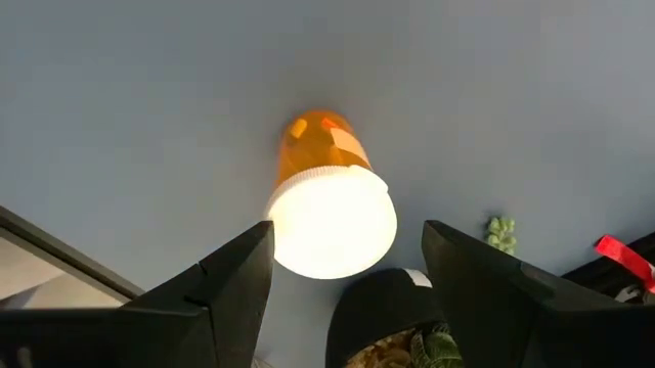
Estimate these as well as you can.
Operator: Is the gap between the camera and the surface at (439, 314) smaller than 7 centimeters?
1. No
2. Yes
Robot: 1.
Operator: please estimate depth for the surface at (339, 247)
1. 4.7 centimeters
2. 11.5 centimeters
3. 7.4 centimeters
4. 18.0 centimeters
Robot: 2.
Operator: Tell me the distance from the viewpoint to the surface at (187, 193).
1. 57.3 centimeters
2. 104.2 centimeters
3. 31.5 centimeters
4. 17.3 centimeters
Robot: 4.
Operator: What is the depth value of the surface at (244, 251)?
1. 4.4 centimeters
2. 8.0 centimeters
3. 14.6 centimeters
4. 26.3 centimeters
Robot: 2.
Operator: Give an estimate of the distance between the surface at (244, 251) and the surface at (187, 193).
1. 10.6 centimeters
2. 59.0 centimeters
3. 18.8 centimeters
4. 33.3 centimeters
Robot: 1.
